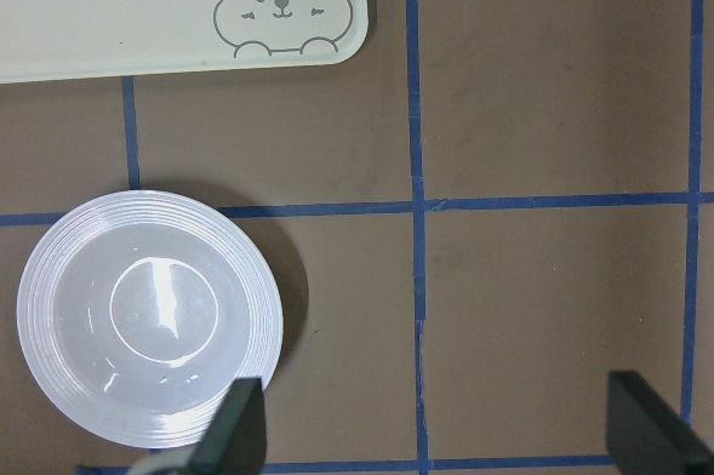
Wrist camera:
1. In this image, is the round white plate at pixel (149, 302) less than 35 in from the tips of the fingers?
yes
